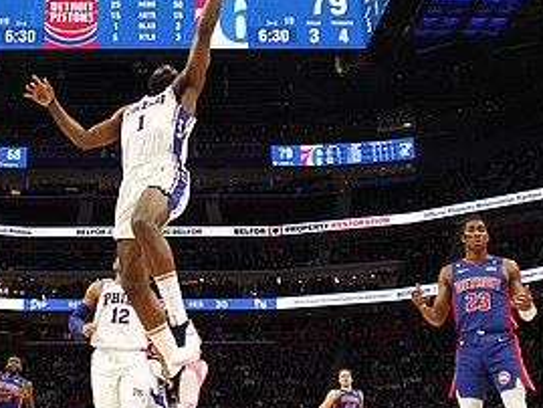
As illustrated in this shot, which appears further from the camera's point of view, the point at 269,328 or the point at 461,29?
the point at 269,328

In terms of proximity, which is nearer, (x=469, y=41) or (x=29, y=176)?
(x=469, y=41)

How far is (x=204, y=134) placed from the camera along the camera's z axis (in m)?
38.2

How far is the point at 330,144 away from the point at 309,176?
2366mm

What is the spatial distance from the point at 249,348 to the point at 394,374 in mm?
6073

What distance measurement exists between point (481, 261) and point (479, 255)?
0.16 feet

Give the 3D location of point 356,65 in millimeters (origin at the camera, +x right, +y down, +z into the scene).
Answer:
(2796, -4621, 33281)

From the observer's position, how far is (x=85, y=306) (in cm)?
863

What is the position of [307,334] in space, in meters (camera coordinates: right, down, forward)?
(1.39, 5.14, 39.71)

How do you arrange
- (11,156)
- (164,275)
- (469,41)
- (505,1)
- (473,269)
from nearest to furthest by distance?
(164,275)
(473,269)
(505,1)
(469,41)
(11,156)

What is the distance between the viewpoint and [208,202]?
39905 millimetres

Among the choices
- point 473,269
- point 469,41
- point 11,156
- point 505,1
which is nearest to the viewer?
point 473,269

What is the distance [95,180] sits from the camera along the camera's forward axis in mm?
37995

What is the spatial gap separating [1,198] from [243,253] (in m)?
10.3

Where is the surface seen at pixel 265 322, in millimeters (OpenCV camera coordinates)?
(-281, 4711, 39883)

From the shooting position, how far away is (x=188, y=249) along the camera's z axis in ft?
130

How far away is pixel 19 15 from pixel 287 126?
64.3ft

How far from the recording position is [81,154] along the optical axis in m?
37.4

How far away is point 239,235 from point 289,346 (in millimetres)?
5307

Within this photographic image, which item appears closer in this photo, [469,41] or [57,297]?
[469,41]

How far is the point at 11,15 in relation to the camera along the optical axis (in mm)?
20241

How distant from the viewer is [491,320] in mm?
7419

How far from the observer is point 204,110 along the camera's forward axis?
125 ft
